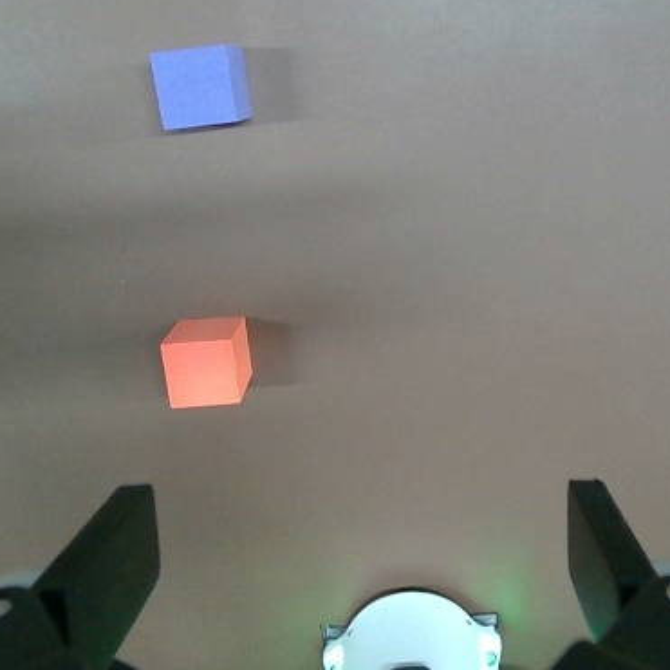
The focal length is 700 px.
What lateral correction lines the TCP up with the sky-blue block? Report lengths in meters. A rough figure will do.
Taken left-right from the claw, the sky-blue block is located 0.15 meters left.
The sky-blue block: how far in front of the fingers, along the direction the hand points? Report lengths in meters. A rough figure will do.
To be level with the sky-blue block, the gripper must still advance 0.40 meters.
